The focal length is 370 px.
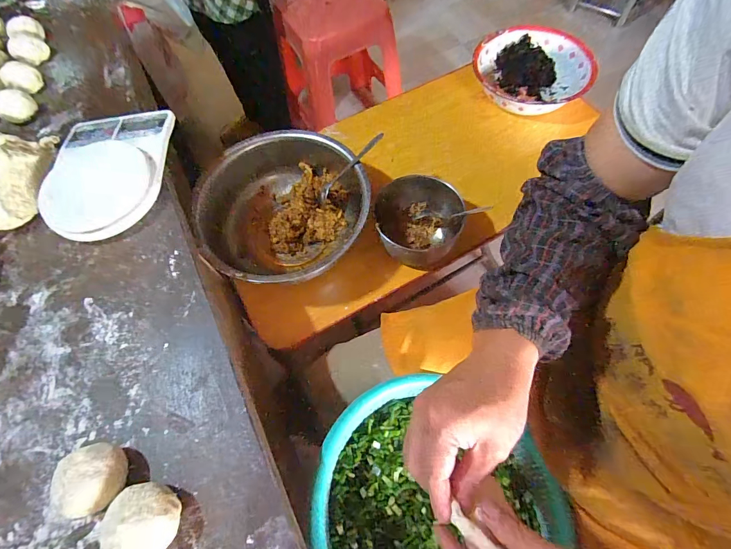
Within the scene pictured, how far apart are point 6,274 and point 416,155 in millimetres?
668

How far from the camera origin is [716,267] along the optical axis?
22.7 centimetres

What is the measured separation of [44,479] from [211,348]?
0.623 feet

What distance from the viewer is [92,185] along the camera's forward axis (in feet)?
1.583

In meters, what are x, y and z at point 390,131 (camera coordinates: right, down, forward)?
(0.053, -0.296, 0.759)

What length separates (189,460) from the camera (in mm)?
346

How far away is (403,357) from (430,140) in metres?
0.468

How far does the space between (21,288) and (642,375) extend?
68.9 cm

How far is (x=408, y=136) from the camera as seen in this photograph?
0.756 m

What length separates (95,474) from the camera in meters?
0.313

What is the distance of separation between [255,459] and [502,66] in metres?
0.876

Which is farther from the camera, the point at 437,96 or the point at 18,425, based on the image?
the point at 437,96

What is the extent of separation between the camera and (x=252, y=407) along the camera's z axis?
1.211 ft

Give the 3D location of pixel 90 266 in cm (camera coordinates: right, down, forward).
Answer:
(-34.4, -1.0, 45.8)

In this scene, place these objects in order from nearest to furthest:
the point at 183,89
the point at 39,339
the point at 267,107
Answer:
the point at 39,339
the point at 183,89
the point at 267,107

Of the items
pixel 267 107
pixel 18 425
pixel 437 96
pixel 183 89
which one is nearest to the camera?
pixel 18 425

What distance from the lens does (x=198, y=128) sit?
4.755ft

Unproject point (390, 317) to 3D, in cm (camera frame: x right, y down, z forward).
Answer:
(3.8, 6.5, 56.1)

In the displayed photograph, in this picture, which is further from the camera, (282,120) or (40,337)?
(282,120)

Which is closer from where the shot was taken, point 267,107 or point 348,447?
point 348,447

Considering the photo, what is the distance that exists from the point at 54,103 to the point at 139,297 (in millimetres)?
461

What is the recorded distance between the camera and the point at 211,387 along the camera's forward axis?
0.376 m

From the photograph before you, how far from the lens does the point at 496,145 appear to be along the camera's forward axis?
0.748 metres
